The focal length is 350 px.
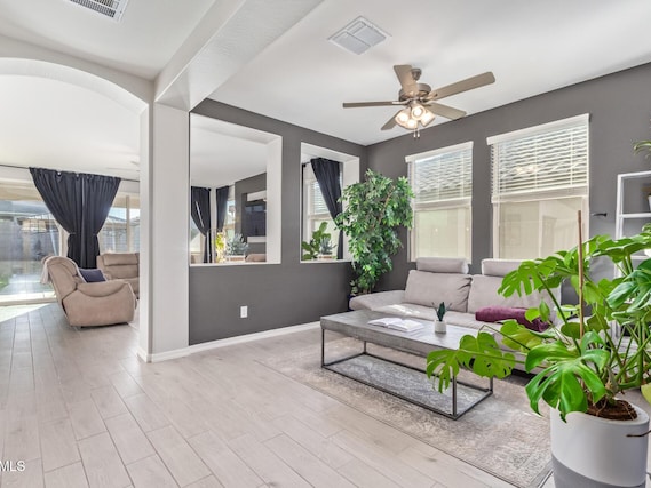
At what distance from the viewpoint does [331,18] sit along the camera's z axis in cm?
240

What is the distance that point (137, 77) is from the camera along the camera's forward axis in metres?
3.18

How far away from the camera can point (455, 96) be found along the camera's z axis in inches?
146

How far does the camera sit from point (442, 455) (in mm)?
1893

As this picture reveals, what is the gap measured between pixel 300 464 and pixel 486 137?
384 cm

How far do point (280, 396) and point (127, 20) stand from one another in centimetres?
292

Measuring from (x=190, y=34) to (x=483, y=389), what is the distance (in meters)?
3.47

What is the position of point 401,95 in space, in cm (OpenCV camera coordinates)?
(62, -123, 290)

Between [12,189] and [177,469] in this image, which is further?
[12,189]

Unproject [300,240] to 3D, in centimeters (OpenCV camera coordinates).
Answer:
(-35, -5, 462)

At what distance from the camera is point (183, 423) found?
7.08ft

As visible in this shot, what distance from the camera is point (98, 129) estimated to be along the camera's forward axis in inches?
182

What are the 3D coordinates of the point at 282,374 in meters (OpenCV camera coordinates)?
(-0.38, 1.13, 3.00)

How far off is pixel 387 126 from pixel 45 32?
9.22ft

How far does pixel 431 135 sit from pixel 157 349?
4091 millimetres

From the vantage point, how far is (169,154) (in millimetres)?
3365

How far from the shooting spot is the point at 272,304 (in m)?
4.33

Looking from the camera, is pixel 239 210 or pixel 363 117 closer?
pixel 363 117

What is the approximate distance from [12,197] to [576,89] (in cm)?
900

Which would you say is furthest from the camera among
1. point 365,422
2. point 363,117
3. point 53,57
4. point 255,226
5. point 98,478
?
point 255,226

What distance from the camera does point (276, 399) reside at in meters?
2.52

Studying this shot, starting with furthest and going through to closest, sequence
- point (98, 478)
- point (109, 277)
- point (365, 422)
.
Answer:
point (109, 277) → point (365, 422) → point (98, 478)
